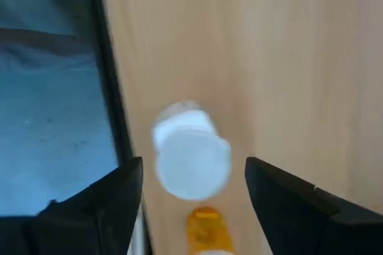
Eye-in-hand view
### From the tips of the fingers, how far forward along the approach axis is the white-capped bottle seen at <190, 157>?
1.2 centimeters

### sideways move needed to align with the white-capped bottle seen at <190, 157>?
left 0.3 centimeters

